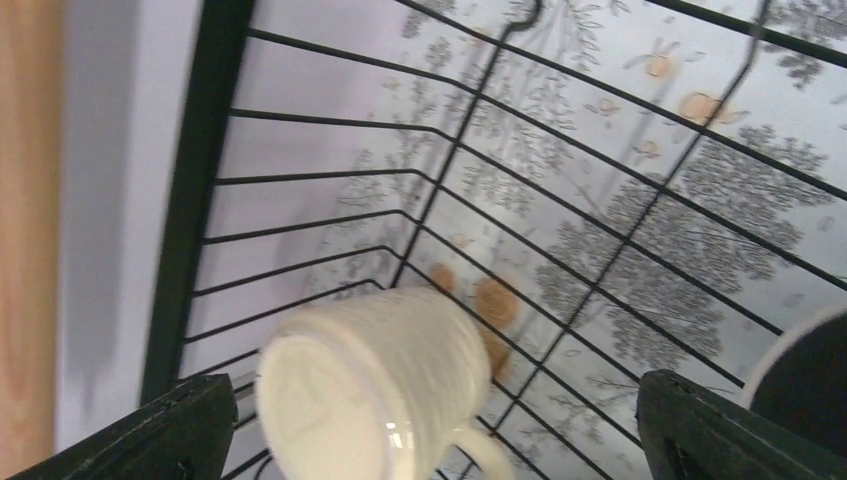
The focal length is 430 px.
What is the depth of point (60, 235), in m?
0.132
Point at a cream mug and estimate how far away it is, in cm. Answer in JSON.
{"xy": [370, 390], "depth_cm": 17.3}
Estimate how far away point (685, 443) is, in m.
0.077
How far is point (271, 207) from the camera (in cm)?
27.0
